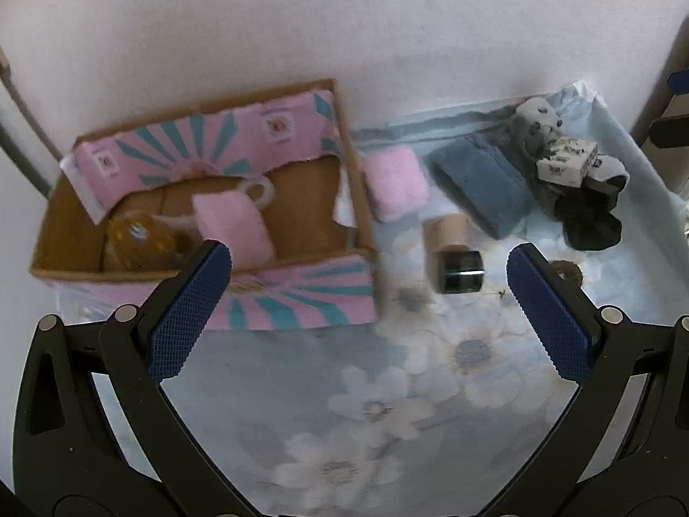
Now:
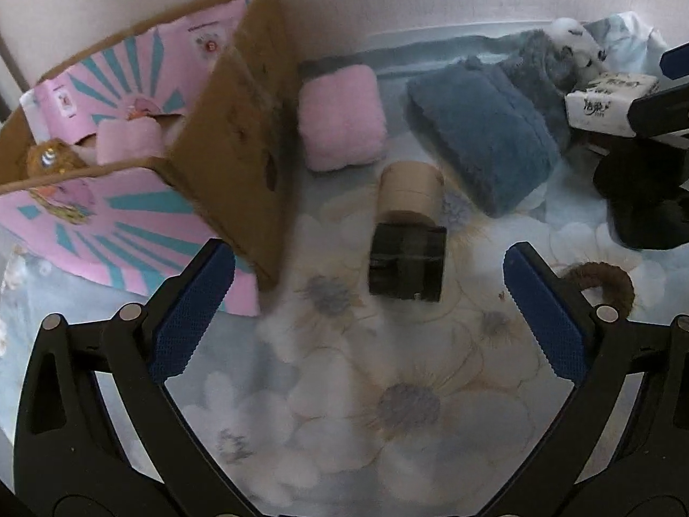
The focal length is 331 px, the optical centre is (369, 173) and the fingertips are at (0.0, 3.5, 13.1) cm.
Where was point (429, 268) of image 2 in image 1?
[476, 278]
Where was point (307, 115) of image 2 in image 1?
[374, 185]
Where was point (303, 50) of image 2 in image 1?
[348, 124]
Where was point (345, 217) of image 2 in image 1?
[409, 249]
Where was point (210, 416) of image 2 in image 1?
[351, 395]
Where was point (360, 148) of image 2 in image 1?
[412, 204]
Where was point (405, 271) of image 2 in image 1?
[463, 282]
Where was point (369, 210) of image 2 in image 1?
[421, 242]
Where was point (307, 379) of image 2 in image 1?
[412, 351]
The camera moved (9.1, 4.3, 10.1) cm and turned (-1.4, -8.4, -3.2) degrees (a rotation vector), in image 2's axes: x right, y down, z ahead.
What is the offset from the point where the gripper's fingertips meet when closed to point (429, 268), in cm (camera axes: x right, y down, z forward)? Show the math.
Match in image 1: (476, 278)
Lens distortion: too large to triangulate
Estimated depth: about 14.1 cm
Right of the camera: about 2.7 cm
Down from the camera: about 4.3 cm
From the fingertips = (right, down, depth) - fingertips = (2.7, 4.3, 14.1) - (0.0, 3.5, 13.1) = (2.7, 0.8, 1.0) cm
Would closing now pinch that exact spot? maybe
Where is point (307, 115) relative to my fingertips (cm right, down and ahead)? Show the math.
Match in image 1: (374, 185)
Lens distortion: small
Without the rotation = (374, 185) rotated by (1.4, 8.4, 3.2) degrees = (422, 179)
Shift in x = 422 - 307 = 115 px
Pixels from centre = 422 - 369 = 53 px
Depth = (focal length * move right - pixels from centre * move ahead) / shift = (331 * 9.1 - 53 * 10.1) / 115 = (3012.1 - 535.3) / 115 = 2476.8 / 115 = 21.5 cm
Right of the camera = (x - centre x) * depth / focal length = (307 - 369) * 21.5 / 331 = -4.0 cm
Down from the camera = (y - centre y) * depth / focal length = (115 - 173) * 21.5 / 331 = -3.8 cm
From the fingertips = (right, down, depth) - fingertips = (-4.0, -3.8, 21.5) - (0.0, 3.5, 13.1) = (-4.0, -7.3, 8.4) cm
Would closing now pinch that exact spot? no
